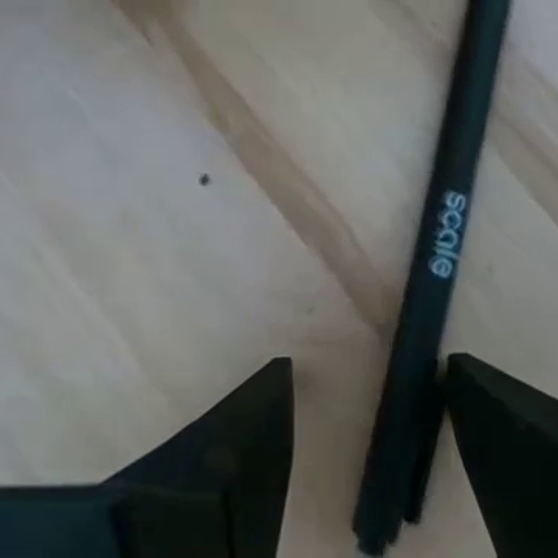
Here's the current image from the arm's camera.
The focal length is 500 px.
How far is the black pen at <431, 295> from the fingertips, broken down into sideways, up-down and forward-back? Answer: 1.4 cm to the right, then 1.6 cm up, then 0.4 cm forward
